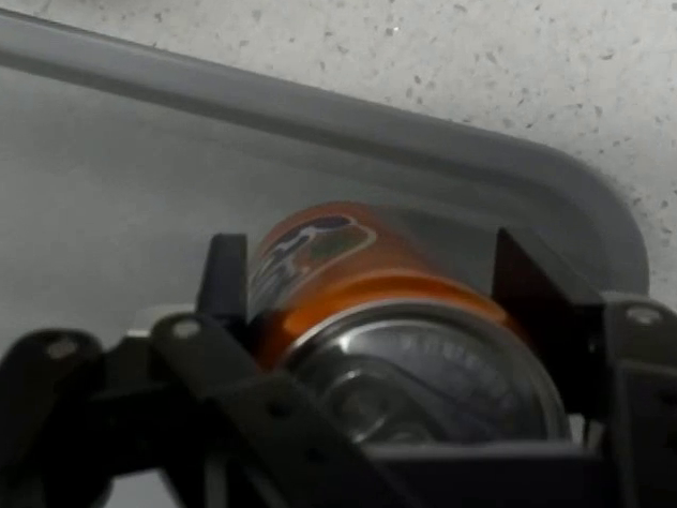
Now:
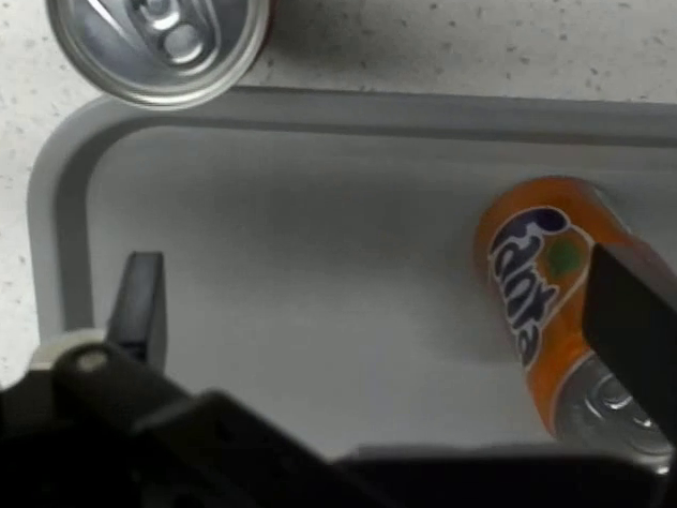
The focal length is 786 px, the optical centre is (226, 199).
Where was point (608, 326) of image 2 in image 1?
on the gripper
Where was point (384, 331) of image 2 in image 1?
hidden
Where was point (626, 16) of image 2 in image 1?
[460, 21]
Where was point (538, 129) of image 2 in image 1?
[344, 132]
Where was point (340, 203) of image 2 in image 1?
[110, 182]
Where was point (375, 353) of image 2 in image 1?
hidden
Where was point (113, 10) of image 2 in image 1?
out of view
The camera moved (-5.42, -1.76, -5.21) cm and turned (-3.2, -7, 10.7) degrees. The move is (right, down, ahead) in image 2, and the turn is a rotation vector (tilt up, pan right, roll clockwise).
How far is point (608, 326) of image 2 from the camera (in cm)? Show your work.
Match in image 1: it moves with the camera, so can't triangulate
Depth by eye ≈ 15.1 cm
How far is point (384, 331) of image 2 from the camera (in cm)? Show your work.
Match in image 1: hidden, so can't triangulate
Depth by eye ≈ 33.9 cm
